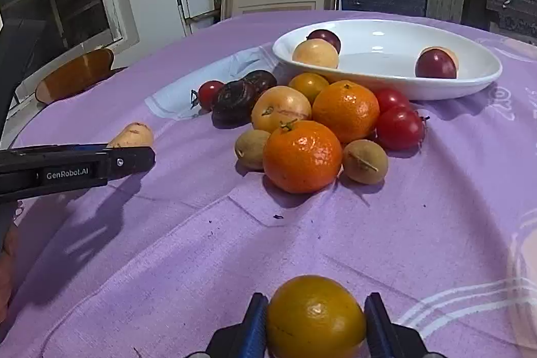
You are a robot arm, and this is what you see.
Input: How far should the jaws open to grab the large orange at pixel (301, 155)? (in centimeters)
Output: About 4.5 cm
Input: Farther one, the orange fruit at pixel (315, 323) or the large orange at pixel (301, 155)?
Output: The large orange
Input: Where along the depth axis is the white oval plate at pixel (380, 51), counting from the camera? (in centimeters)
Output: About 35.8 cm
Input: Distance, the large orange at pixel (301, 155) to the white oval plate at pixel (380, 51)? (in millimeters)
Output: About 284 mm
